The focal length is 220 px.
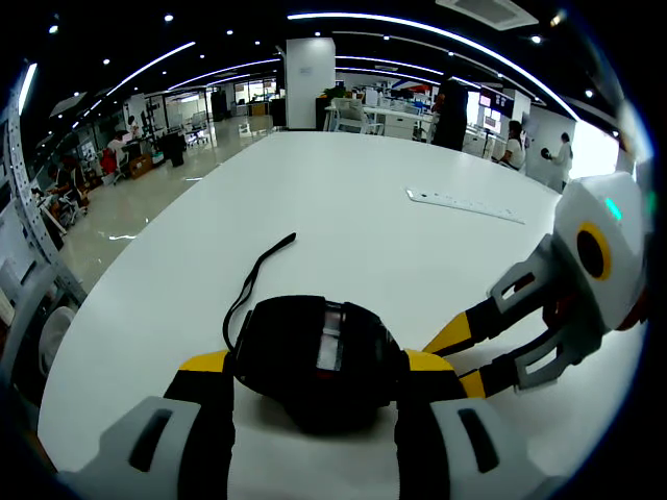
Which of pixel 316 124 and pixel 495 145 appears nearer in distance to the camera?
pixel 495 145

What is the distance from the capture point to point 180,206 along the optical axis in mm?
337

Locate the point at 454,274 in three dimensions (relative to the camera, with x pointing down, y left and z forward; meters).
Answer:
(0.026, -0.151, 0.221)

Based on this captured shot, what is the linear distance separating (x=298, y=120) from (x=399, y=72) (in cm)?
318.4

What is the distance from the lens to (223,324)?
0.551ft

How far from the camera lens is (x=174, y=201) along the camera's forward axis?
355 millimetres

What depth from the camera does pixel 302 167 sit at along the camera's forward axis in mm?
463

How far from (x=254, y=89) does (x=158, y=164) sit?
320.5cm

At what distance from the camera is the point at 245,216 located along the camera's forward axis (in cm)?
30.6

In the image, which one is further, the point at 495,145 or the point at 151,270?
the point at 495,145

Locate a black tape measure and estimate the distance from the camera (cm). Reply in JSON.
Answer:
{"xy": [318, 350], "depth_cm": 7.8}

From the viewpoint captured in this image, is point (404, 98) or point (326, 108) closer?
point (326, 108)

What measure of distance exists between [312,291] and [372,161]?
0.421m

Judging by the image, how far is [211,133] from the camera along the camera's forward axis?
4.046 m

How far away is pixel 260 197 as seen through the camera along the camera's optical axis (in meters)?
0.351

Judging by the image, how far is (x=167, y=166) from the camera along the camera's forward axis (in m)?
3.164

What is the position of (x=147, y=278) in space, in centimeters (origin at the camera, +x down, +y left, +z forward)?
(3.3, 21.6, 20.6)

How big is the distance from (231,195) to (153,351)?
29.1 cm
